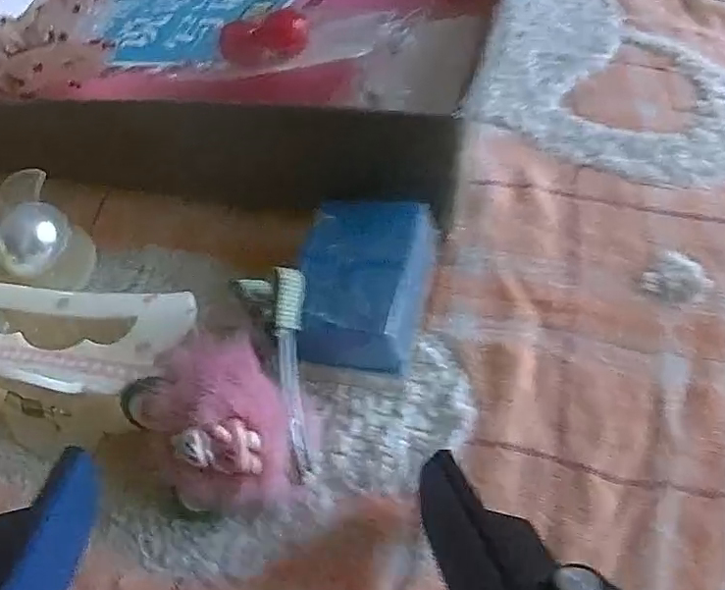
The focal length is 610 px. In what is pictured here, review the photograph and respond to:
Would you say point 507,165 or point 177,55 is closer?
point 507,165

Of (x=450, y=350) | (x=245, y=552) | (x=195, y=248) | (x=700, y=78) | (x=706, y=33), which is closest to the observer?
(x=245, y=552)

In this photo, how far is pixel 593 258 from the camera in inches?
6.25

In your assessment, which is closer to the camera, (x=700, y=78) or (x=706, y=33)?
(x=700, y=78)

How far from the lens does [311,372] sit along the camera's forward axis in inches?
5.95

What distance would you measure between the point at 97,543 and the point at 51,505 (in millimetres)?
50

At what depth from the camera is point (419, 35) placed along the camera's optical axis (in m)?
0.198

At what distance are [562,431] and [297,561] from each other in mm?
67

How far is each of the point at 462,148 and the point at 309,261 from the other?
0.151 feet

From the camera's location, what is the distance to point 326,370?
151mm

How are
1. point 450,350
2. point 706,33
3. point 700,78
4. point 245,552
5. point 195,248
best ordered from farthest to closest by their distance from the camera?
point 706,33 → point 700,78 → point 195,248 → point 450,350 → point 245,552

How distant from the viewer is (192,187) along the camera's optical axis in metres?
0.179

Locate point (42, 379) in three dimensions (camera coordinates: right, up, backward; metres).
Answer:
(-0.075, -0.020, -0.128)

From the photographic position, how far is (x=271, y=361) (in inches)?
4.94

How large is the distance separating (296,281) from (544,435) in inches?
2.66

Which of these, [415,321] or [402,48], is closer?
[415,321]

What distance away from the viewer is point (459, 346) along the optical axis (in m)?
0.150

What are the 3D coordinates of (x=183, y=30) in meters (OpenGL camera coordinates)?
(-0.078, 0.123, -0.250)

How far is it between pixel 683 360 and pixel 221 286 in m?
0.129

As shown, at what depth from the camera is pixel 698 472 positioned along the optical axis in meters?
0.123

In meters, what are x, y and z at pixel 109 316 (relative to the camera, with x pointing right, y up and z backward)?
(-0.062, -0.005, -0.139)

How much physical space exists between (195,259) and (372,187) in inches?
2.33

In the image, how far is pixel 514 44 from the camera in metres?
0.227
